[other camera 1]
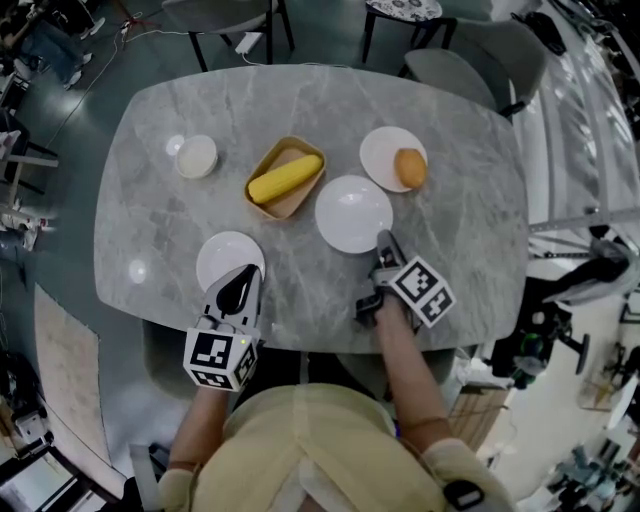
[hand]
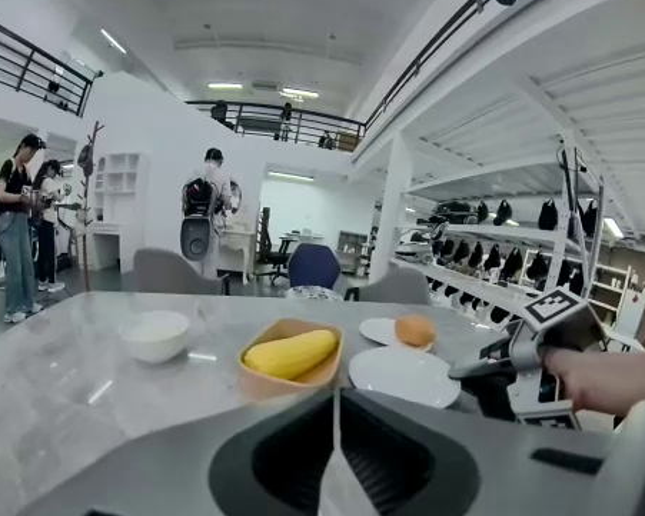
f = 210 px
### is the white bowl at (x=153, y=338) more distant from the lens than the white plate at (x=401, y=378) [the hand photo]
No.

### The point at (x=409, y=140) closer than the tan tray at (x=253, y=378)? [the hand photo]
No.

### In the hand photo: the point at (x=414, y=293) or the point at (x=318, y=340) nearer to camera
The point at (x=318, y=340).

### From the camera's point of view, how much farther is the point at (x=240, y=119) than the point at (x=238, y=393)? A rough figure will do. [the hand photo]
3974 millimetres.

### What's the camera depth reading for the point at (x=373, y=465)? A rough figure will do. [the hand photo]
63 millimetres.

